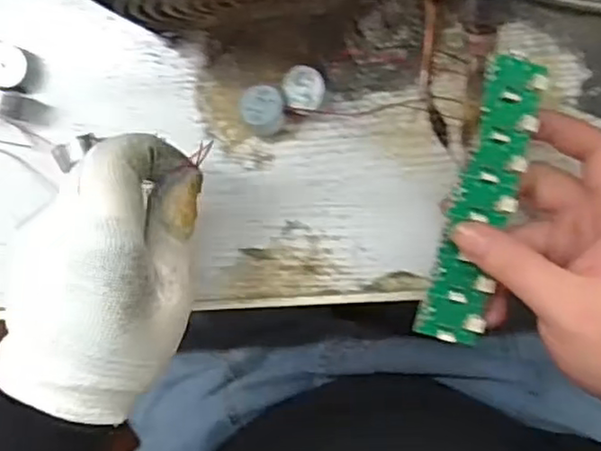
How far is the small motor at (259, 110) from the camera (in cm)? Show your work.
Endpoints: (262, 84), (262, 137)
True size ≈ 2.8 cm
Apparent size = 137 - 84 = 53 px
Focal length ≈ 650 px
Depth = focal length × true size / apparent size = 650 × 2.8 / 53 = 34.3 cm
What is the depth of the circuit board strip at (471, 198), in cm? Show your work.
Endpoints: (525, 58), (444, 341)
True size ≈ 14.1 cm
Apparent size = √((525 - 444)² + (341 - 58)²) = 294 px
Depth = focal length × true size / apparent size = 650 × 14.1 / 294 = 31.2 cm
